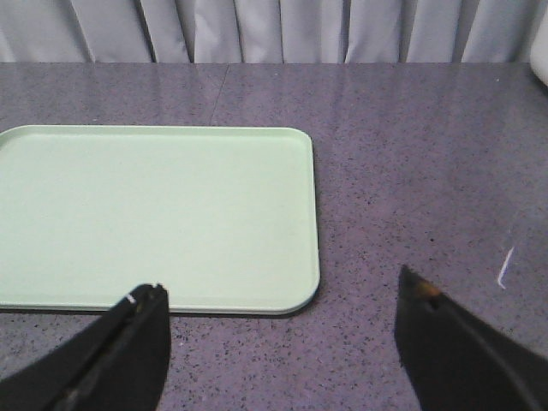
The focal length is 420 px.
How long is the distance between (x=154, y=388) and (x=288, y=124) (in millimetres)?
471

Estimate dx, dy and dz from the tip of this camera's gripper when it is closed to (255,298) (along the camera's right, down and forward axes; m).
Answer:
(-0.015, 0.049, 0.217)

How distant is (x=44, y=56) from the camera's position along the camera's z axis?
2.411 feet

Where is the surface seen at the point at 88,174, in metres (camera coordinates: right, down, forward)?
(-0.199, -0.023, 0.462)

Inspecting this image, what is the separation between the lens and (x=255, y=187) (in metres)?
0.442

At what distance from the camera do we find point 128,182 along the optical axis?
0.447 metres

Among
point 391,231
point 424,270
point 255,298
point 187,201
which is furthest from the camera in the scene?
point 187,201

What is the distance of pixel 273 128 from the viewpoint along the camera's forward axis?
1.697ft

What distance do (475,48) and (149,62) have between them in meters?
0.539

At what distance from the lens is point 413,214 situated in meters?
0.410

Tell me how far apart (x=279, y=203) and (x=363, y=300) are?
0.133 m

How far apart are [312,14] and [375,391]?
0.579m

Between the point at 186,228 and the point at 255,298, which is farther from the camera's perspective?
the point at 186,228

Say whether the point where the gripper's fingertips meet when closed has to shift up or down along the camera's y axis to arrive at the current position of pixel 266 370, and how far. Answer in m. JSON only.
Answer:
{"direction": "down", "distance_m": 0.088}

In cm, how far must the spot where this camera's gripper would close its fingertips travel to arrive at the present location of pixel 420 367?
3.7

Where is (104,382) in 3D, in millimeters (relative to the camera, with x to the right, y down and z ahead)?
(-31, 35, 79)

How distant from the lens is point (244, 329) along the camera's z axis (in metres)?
0.315

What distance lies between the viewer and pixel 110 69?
2.317ft

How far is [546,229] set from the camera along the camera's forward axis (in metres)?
0.391

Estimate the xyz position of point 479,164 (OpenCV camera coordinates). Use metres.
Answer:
(0.231, -0.034, 0.472)

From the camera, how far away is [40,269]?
36.0cm

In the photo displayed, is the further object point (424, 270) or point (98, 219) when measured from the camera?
point (98, 219)

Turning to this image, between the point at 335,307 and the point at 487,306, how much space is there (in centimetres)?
11.7

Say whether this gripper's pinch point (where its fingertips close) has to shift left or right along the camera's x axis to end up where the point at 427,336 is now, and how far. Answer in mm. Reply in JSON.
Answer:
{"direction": "right", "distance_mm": 32}

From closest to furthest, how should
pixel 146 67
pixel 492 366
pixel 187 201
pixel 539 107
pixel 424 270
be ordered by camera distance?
pixel 492 366
pixel 424 270
pixel 187 201
pixel 539 107
pixel 146 67

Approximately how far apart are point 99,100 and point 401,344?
0.606 metres

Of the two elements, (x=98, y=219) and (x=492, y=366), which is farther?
(x=98, y=219)
